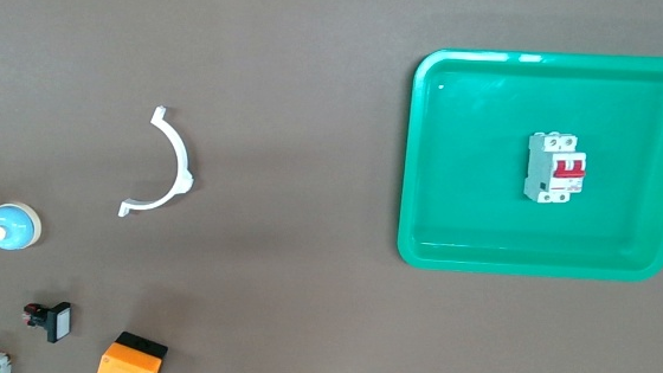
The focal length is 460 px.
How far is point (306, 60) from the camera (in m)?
0.549
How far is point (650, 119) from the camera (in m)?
0.541
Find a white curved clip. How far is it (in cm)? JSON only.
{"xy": [184, 181], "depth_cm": 58.3}
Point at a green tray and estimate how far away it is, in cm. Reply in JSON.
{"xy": [481, 103], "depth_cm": 55.0}
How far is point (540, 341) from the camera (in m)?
0.629
